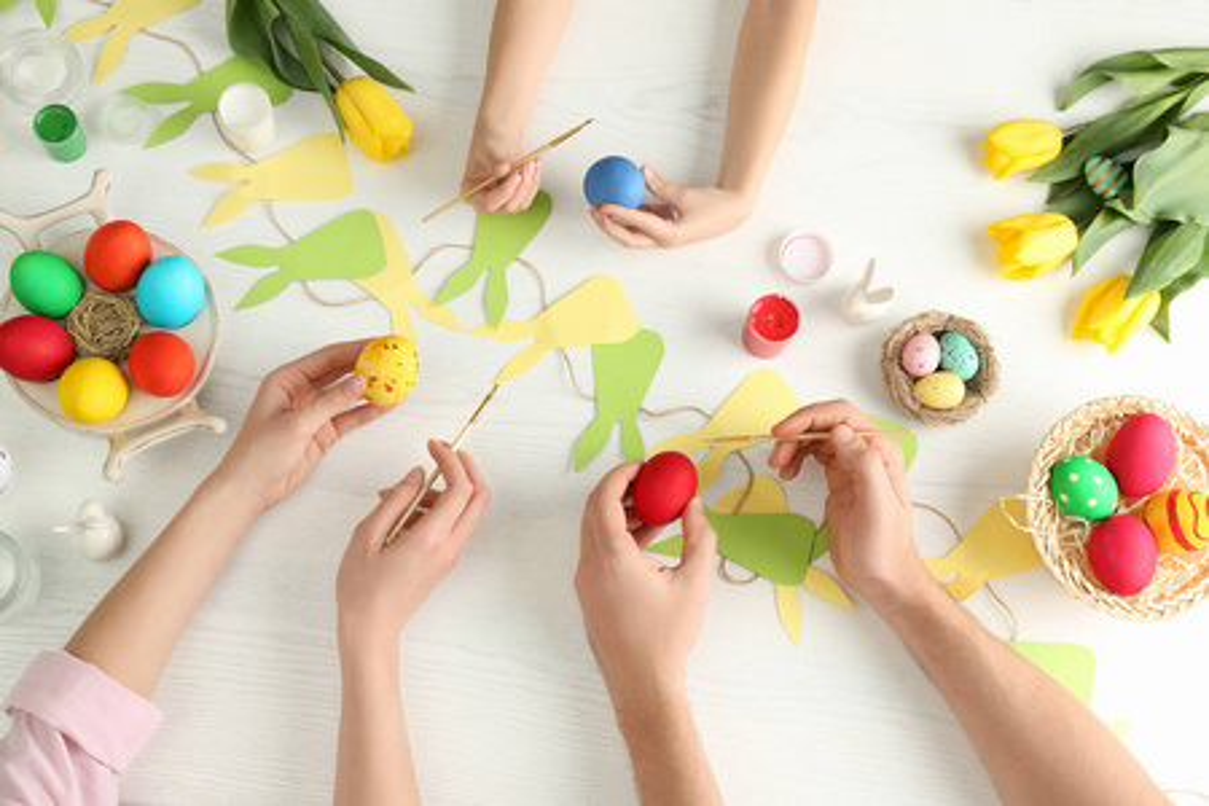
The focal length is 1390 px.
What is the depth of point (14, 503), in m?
0.987
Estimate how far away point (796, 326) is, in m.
1.015
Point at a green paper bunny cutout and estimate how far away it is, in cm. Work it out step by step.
Pixel: (205, 95)
Opposite edges: (122, 92), (275, 76)
Size in the image = sqrt((275 - 122)^2 + (92 - 76)^2) = 154 px
Real size: about 11.8 cm
Distance from the camera = focal length * real size / size in the image = 1390 * 11.8 / 154 = 106.5 cm
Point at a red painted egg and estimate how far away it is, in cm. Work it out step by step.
Pixel: (1124, 554)
Opposite edges: (1116, 517), (1132, 595)
Size in the image = sqrt((1132 - 1116)^2 + (595 - 517)^2) = 80 px
Real size: about 5.5 cm
Distance from the camera = focal length * real size / size in the image = 1390 * 5.5 / 80 = 95.6 cm
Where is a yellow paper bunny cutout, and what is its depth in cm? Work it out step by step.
Pixel: (568, 326)
Opposite edges: (474, 334), (627, 302)
Size in the image = sqrt((627 - 474)^2 + (334 - 302)^2) = 156 px
Real size: about 11.7 cm
Distance from the camera = focal length * real size / size in the image = 1390 * 11.7 / 156 = 104.2 cm
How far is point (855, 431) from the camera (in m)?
0.978
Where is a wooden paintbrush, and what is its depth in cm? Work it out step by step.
Pixel: (793, 439)
Opposite edges: (705, 441), (909, 431)
Size in the image = sqrt((909 - 705)^2 + (441 - 431)^2) = 204 px
Real size: about 14.7 cm
Distance from the camera = focal length * real size / size in the image = 1390 * 14.7 / 204 = 100.2 cm
